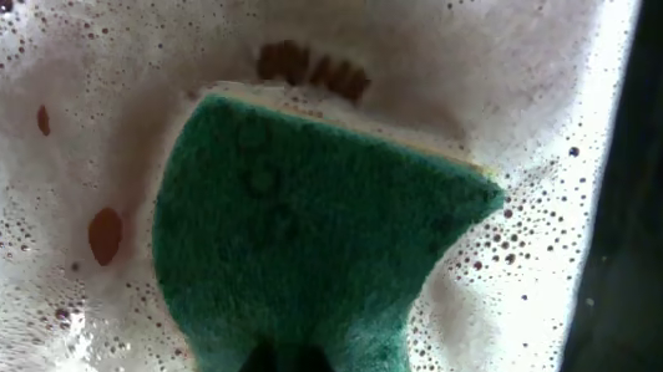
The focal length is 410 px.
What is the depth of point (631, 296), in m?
0.097
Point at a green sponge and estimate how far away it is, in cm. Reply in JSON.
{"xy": [313, 217], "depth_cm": 9.0}
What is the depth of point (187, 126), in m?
0.092
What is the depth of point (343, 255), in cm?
9.1
